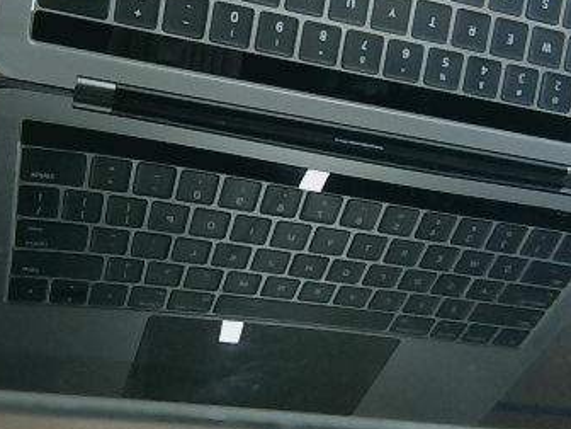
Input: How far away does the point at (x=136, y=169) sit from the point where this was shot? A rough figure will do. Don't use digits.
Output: Twenty-four centimetres.
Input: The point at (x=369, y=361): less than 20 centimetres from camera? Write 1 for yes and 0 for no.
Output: 1
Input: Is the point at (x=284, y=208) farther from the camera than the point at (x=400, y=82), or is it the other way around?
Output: The point at (x=400, y=82).
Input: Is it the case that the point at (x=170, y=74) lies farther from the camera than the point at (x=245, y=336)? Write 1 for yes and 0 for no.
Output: 1
